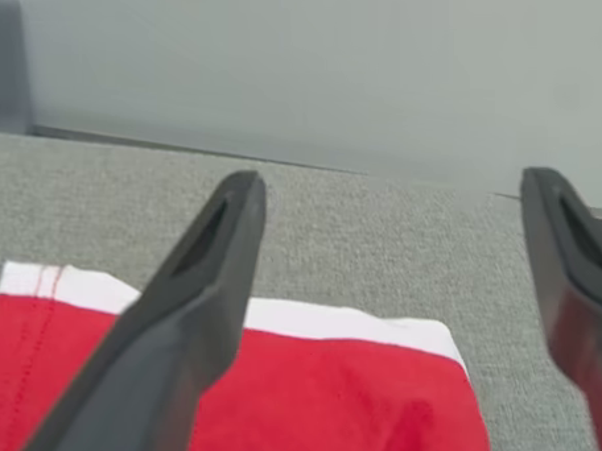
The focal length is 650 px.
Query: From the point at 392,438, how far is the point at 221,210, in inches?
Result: Just about 6.4 in.
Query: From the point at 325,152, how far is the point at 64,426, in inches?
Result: Just about 25.3 in.
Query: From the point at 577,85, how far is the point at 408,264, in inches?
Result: Just about 17.4 in.
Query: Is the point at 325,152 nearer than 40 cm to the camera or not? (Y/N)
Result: N.
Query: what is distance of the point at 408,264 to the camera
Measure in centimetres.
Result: It's roughly 28.7 cm from the lens.
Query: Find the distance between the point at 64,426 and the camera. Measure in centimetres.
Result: About 7.1 cm from the camera.
